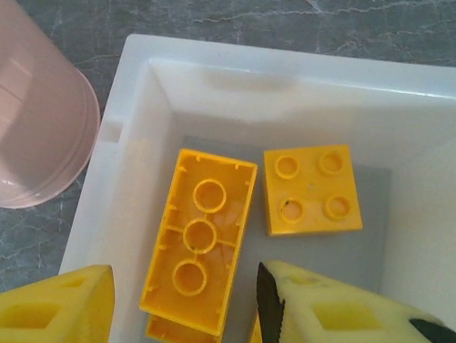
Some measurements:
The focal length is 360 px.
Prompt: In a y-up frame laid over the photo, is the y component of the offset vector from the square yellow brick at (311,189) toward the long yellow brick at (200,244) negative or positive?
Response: negative

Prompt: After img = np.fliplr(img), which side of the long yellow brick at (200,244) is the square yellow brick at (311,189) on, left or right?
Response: left

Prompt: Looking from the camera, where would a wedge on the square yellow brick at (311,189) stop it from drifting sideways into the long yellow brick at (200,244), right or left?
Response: left

